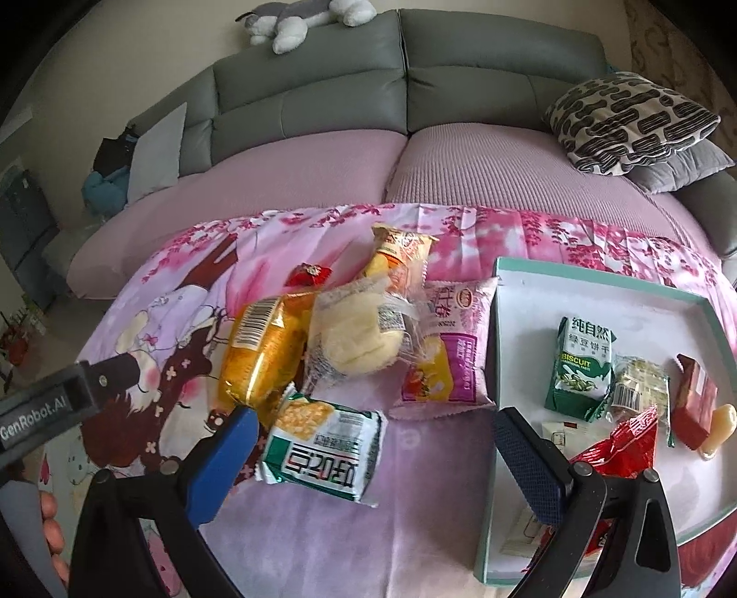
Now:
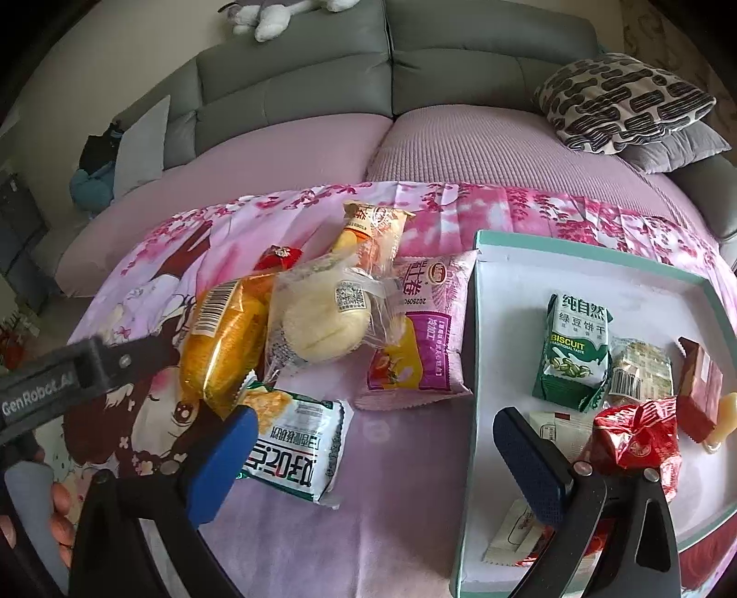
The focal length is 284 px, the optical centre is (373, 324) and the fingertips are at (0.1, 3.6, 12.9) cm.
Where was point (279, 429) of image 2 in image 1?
[322, 436]
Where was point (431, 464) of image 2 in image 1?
[457, 467]
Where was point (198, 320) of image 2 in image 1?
[239, 334]
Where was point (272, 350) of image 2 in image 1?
[313, 364]
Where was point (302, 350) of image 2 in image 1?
[341, 364]
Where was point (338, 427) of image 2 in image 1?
[376, 434]
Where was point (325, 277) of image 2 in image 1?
[367, 299]
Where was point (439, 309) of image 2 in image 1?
[467, 331]
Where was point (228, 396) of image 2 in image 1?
[267, 406]
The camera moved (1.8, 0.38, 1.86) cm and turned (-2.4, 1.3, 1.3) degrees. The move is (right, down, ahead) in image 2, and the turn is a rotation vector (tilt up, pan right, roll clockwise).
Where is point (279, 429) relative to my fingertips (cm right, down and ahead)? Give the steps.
Match in image 1: (322, 436)
Lens distortion: too large to triangulate
Estimated depth ≈ 13.5 cm
Right of the camera ≈ -4.9 cm
Down from the camera ≈ 5.5 cm
Offset = (right, down, depth) - fingertips = (-4.9, 5.5, 13.5) - (0.1, 3.6, 12.9) = (-5.0, 1.9, 0.6) cm
Would the fingertips close on that exact spot? no
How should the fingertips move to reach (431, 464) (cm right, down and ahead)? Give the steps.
Match in image 1: (457, 467)
Lens distortion: too large to triangulate
Estimated depth ≈ 13.6 cm
Right of the camera ≈ 3.1 cm
Down from the camera ≈ 7.4 cm
Offset = (right, down, depth) - fingertips = (3.1, 7.4, 13.6) - (0.1, 3.6, 12.9) = (3.0, 3.8, 0.7) cm
Would the fingertips close on that exact spot? no
